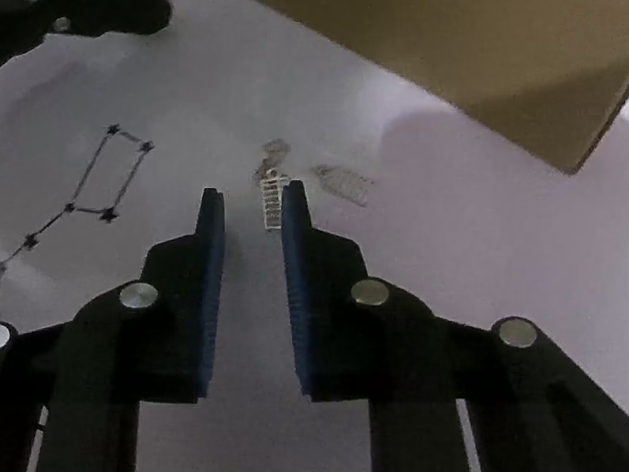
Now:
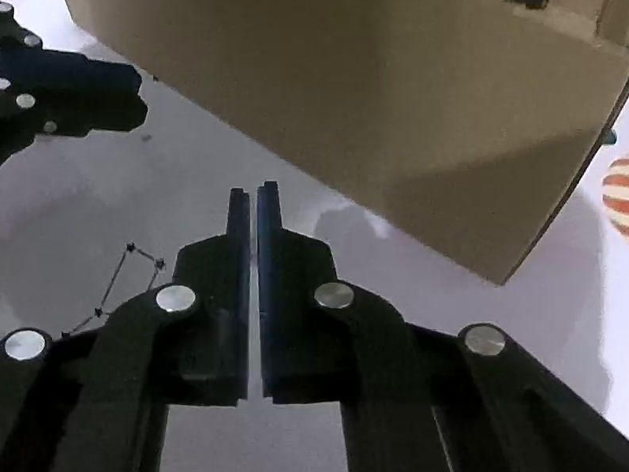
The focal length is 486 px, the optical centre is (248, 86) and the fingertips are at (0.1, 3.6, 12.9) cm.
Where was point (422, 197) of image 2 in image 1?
[483, 80]
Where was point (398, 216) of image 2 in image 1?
[457, 98]
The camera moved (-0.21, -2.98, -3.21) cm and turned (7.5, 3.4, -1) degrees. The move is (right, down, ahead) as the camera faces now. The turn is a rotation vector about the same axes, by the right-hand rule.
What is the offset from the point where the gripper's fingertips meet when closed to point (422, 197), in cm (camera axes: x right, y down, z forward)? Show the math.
Same point in image 1: (483, 80)
Lens distortion: too large to triangulate
Depth: about 16.0 cm
Right of the camera: about 6.1 cm
Down from the camera: about 3.9 cm
From the fingertips = (right, down, depth) - fingertips = (6.1, 3.9, 16.0) - (0.1, 3.6, 12.9) = (6.0, 0.3, 3.1) cm
Is that point where the fingertips would close? no
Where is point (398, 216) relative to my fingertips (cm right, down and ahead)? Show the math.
Same point in image 1: (457, 98)
Lens distortion: too large to triangulate
Depth: about 17.8 cm
Right of the camera: about 5.9 cm
Down from the camera: about 5.1 cm
From the fingertips = (right, down, depth) - fingertips = (5.9, 5.1, 17.8) - (0.1, 3.6, 12.9) = (5.8, 1.5, 4.9) cm
Is that point where the fingertips would close? no
